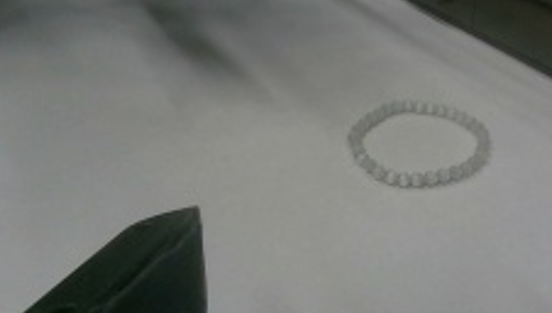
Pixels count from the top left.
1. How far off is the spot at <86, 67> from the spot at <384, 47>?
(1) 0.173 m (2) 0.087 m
1
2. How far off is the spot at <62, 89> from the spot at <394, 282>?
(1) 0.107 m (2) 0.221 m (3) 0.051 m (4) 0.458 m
2
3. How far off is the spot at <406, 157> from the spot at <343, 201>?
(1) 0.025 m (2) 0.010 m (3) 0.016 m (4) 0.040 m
4
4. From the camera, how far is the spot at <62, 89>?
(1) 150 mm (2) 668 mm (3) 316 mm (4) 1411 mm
3
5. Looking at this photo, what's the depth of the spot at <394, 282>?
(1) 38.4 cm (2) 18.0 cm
2
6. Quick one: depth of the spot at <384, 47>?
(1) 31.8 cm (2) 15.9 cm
1
